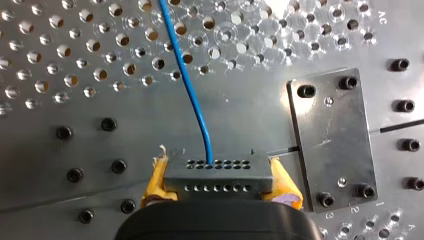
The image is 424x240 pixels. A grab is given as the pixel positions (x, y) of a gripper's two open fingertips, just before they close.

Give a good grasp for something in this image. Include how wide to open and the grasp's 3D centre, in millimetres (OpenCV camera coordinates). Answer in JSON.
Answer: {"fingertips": [[151, 70], [224, 115]], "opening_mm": 59, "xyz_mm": [-17, -24, 209]}

